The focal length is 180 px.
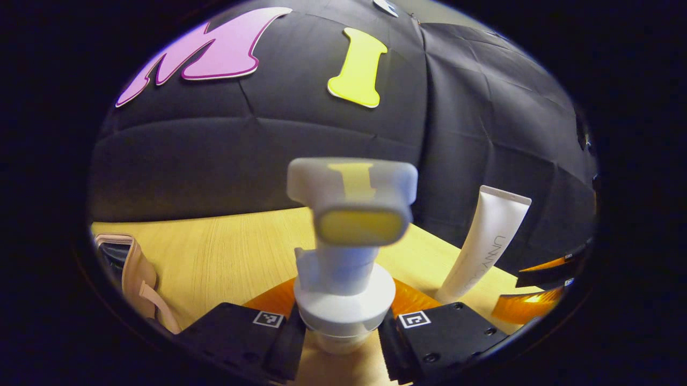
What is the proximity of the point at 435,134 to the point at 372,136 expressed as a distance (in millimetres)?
285

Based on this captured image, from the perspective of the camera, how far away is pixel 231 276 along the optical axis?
0.621 ft

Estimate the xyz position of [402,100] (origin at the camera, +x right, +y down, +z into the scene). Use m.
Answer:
(0.172, -0.338, 0.441)

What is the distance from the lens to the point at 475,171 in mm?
499

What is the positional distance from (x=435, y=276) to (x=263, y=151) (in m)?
0.411

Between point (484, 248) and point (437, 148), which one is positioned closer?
point (484, 248)

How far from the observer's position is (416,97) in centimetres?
46.9

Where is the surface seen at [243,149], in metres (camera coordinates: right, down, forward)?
(-0.198, -0.103, 0.280)

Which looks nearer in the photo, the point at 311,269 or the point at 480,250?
the point at 311,269

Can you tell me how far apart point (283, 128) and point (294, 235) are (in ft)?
0.795

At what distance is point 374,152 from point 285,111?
0.271m

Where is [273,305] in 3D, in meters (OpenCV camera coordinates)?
(-0.045, 0.076, 0.079)

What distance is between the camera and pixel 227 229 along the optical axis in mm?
295

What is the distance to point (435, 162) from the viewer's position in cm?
57.0

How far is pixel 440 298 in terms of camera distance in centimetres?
17.7

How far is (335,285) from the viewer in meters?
0.065

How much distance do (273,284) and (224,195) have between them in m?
0.236

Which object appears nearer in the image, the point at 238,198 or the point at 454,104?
the point at 238,198

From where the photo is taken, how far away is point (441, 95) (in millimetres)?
473

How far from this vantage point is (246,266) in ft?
0.722

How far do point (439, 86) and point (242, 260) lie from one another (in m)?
0.831

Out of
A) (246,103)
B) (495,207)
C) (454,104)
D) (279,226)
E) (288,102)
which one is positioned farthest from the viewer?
(454,104)

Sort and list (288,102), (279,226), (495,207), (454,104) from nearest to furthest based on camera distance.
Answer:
1. (495,207)
2. (288,102)
3. (279,226)
4. (454,104)
